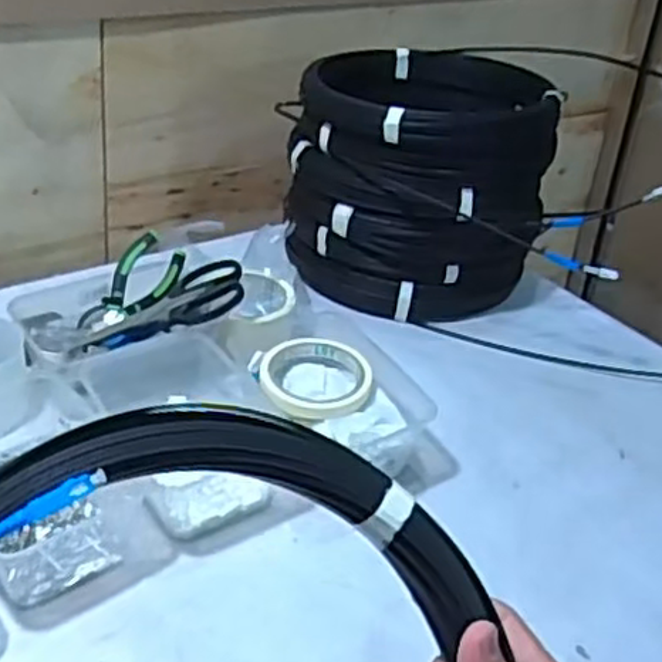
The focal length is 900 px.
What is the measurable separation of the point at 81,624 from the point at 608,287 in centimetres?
133.0

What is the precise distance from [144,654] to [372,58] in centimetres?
70.7

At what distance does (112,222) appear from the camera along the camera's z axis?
1118 mm

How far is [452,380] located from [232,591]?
316 mm

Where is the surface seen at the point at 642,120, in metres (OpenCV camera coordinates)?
(0.545, -0.368, 1.547)

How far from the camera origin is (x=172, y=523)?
682 mm

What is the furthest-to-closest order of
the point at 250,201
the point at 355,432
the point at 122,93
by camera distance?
the point at 250,201 → the point at 122,93 → the point at 355,432

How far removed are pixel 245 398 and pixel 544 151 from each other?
42.0 centimetres

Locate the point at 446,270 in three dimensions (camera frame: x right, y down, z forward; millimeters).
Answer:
(120, -63, 930)

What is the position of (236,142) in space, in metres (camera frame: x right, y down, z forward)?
(-0.123, -0.246, 1.161)

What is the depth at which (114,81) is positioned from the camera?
1.035m

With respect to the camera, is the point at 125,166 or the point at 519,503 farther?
the point at 125,166

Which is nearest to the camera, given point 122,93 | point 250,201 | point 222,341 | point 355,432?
point 355,432

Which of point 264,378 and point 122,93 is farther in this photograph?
point 122,93

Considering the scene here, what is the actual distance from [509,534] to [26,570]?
36.3 centimetres

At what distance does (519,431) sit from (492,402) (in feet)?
0.130

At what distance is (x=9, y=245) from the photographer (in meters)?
1.058

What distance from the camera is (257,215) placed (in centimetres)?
121.9

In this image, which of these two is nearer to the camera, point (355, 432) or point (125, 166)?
point (355, 432)

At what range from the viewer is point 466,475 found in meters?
0.770

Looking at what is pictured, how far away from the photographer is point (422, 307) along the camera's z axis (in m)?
0.952

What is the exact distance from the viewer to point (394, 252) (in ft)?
3.017

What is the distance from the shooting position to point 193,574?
0.663m
